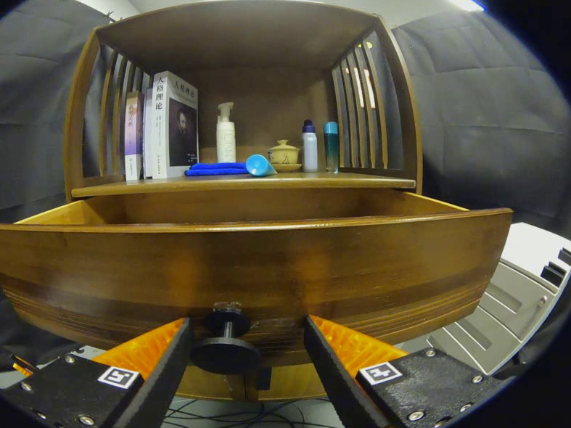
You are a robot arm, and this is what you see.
Camera distance of the white pump bottle seen at 226,133? Give it in inches. No need to be exact. Answer in JSON.
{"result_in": 20}
How much more remote from the camera is the lidded bowl seen at 284,154 than the dark round knob seen at 225,353? Give it in inches. No need to be exact. Answer in JSON.
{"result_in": 16}
Pick the nearer of the spot at 143,321 and the spot at 341,376. Answer in JSON.
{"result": "spot at 341,376"}
